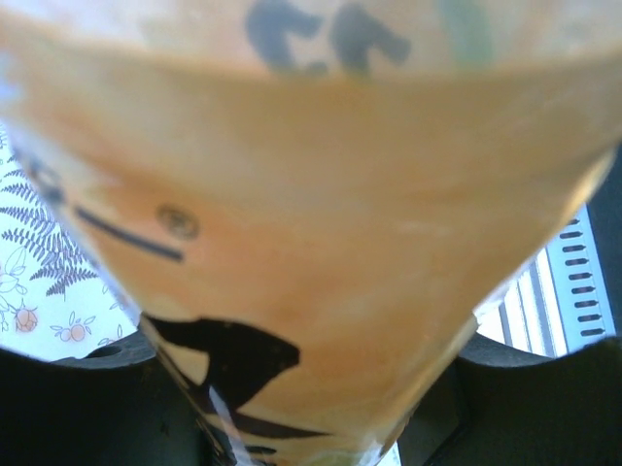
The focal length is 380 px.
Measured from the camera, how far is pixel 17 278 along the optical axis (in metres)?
0.309

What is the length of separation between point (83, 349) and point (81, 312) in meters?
0.029

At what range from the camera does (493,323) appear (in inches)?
11.78

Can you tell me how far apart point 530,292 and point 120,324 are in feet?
1.077

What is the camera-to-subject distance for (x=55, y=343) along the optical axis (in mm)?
301

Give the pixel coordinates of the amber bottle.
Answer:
(321, 244)

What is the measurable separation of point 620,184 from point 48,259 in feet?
1.568

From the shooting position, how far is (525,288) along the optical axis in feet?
0.994

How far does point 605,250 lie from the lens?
0.306 metres

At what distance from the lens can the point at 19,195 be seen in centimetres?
31.9

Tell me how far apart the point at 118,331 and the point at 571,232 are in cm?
37.6

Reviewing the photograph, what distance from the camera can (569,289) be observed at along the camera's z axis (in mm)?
302

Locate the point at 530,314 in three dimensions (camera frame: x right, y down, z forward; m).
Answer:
(0.177, 0.064, 0.300)

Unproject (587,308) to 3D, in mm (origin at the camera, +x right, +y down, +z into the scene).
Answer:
(223, 59, 300)

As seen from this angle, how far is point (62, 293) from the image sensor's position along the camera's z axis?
30.7 centimetres
